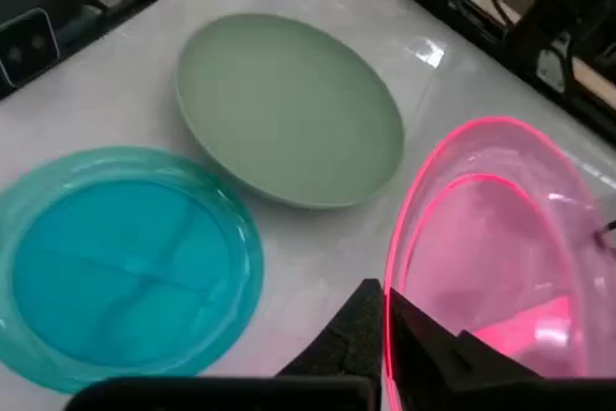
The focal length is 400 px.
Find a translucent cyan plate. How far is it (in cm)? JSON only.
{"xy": [115, 265], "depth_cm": 23.9}
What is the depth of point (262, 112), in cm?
34.1
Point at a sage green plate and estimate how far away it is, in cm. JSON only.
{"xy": [290, 104], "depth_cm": 35.8}
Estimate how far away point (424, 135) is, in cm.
41.5
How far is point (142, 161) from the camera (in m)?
0.266
